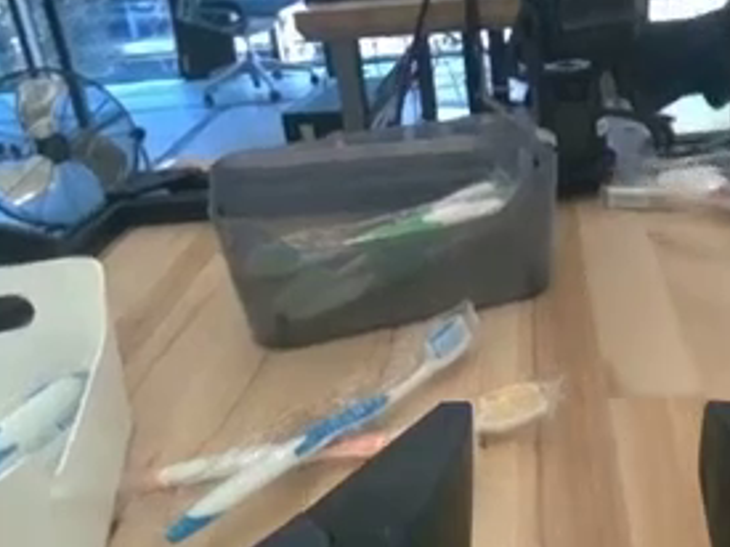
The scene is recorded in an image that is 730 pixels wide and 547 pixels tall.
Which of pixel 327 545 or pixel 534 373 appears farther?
pixel 534 373

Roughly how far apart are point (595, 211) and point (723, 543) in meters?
0.549

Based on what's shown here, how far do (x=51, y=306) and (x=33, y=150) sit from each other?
3112 mm

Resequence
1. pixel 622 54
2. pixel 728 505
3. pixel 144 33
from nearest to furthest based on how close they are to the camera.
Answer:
pixel 728 505
pixel 622 54
pixel 144 33

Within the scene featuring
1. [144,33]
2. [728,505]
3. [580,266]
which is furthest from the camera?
[144,33]

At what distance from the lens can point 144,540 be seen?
36.3 cm

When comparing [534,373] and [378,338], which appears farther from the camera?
[378,338]

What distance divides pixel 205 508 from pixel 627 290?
0.273 meters

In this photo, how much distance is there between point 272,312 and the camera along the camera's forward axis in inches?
18.92

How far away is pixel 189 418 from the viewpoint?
0.446 metres

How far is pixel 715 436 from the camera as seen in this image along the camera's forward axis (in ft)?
0.309

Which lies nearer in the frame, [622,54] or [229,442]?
[229,442]

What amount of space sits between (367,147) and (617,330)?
183 millimetres

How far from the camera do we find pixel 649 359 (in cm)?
42.1

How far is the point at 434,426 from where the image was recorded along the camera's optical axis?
0.095 metres

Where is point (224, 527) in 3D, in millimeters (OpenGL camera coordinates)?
(-55, -102, -360)

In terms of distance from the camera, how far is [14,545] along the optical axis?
0.285m

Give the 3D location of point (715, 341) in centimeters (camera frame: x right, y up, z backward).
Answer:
(18.3, -3.5, -42.6)

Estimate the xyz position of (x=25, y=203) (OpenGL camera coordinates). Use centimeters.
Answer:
(-117.1, 24.6, -329.5)

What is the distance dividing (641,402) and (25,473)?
0.253 meters

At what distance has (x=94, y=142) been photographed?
3.311 meters

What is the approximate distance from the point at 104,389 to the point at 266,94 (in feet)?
11.928

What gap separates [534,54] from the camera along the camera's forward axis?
2.063 feet
